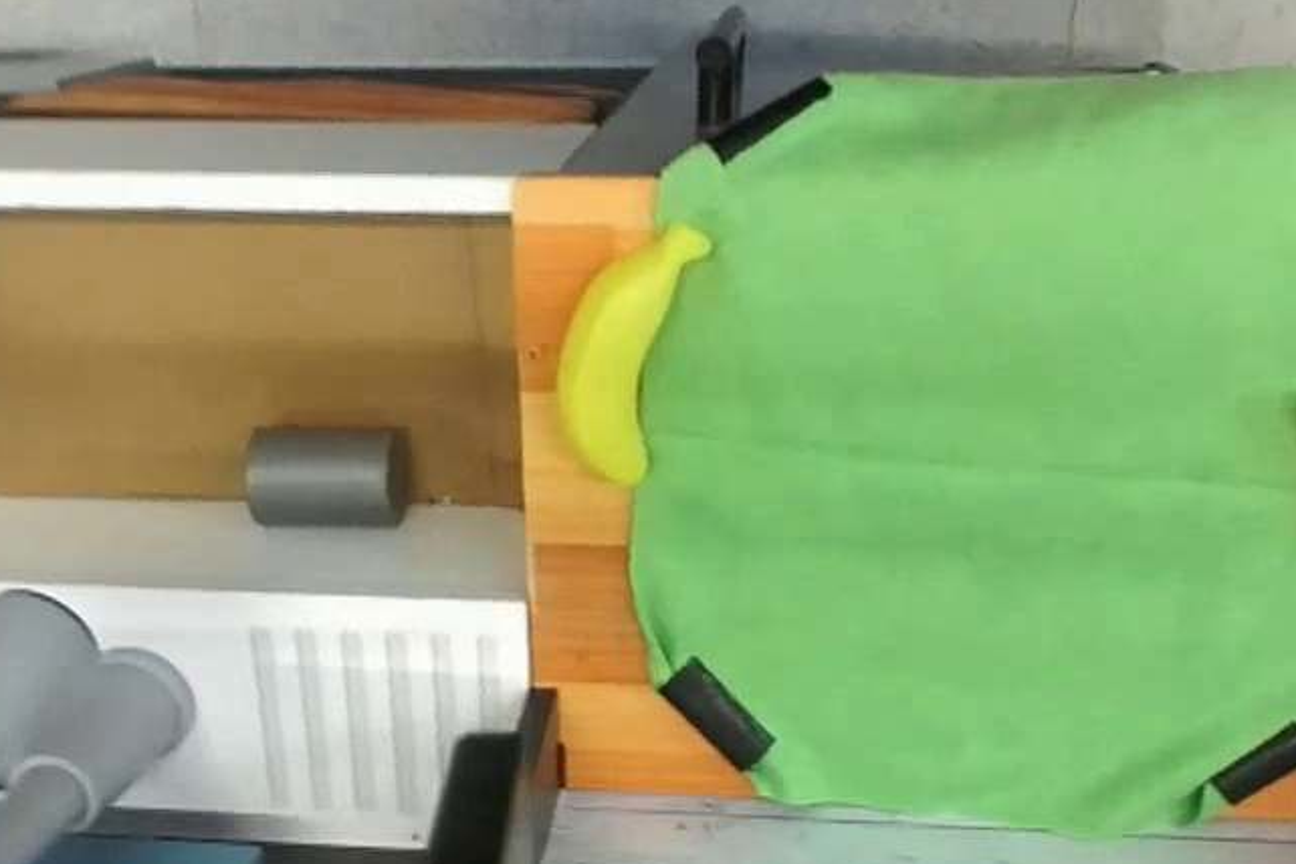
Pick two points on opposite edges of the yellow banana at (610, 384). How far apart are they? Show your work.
Real size: about 7.8 cm
Edge pixels: (587, 465), (653, 242)
Size in pixels = sqrt((653 - 587)^2 + (465 - 242)^2) = 233 px
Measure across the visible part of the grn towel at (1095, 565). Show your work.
Real size: about 27.5 cm
Edge pixels: (1095, 77), (1095, 834)
Size in pixels = 834 - 77 = 757 px
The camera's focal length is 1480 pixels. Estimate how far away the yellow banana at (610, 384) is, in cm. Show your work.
Distance from the camera = focal length * real size / size in pixels = 1480 * 7.8 / 233 = 49.5 cm
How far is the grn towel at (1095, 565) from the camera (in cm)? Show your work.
Distance from the camera = focal length * real size / size in pixels = 1480 * 27.5 / 757 = 53.8 cm
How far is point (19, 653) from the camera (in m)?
0.523
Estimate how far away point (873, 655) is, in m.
0.550
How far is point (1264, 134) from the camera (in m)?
0.477
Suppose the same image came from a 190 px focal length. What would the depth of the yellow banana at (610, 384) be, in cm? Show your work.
Distance from the camera = focal length * real size / size in pixels = 190 * 7.8 / 233 = 6.4 cm
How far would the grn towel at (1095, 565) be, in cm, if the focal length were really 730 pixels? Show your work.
Distance from the camera = focal length * real size / size in pixels = 730 * 27.5 / 757 = 26.5 cm
